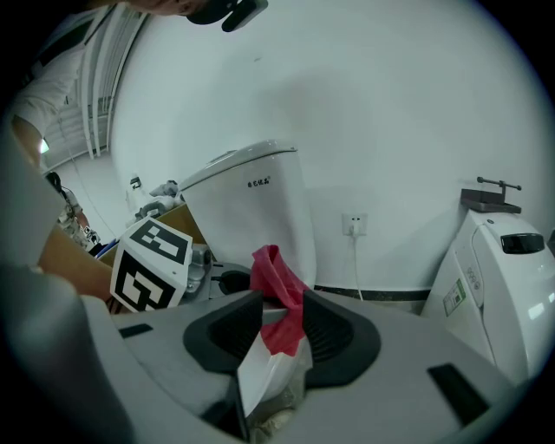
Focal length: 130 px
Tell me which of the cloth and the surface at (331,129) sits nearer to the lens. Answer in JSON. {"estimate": "cloth"}
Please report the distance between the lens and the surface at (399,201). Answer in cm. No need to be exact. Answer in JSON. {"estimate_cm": 32}
